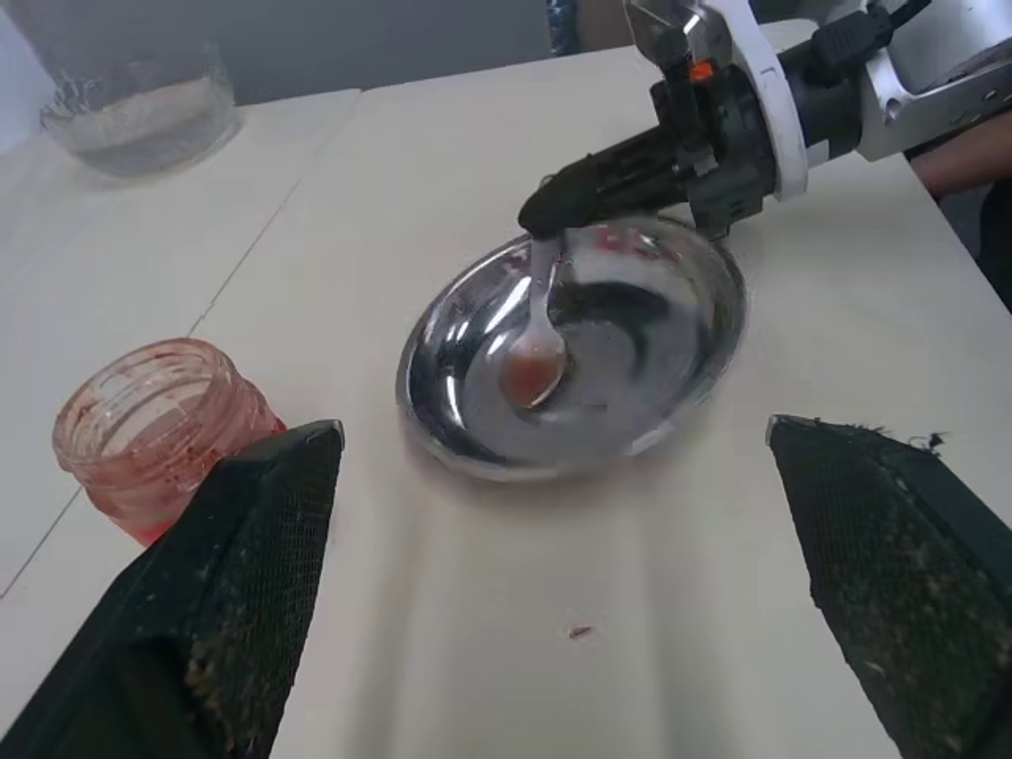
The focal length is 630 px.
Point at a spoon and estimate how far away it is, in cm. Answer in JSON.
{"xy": [535, 359], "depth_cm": 27.4}
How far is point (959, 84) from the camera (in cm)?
21.8
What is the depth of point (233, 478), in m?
0.074
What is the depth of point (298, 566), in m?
0.080
